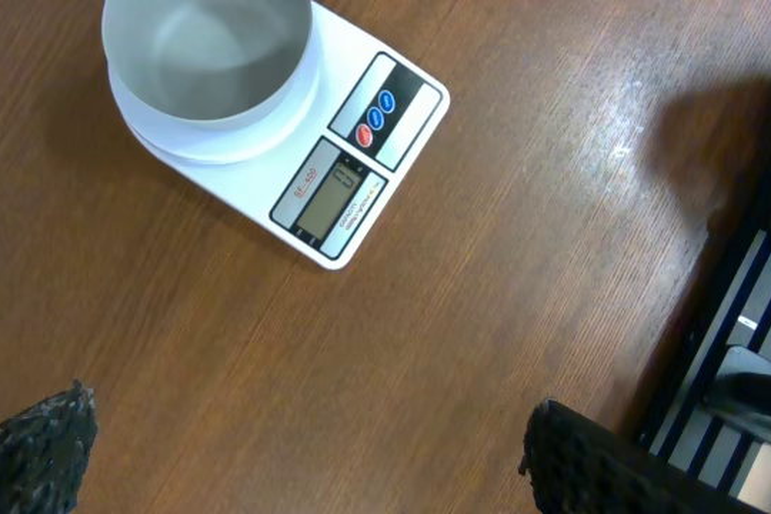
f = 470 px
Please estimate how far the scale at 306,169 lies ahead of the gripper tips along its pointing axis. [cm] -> 24
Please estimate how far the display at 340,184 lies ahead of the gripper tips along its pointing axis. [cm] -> 24
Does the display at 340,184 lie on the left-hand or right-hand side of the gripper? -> right
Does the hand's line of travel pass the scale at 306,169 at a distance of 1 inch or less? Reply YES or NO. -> YES
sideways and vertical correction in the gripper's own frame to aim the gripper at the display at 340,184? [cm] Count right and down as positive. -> 2, 2
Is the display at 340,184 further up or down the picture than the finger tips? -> up
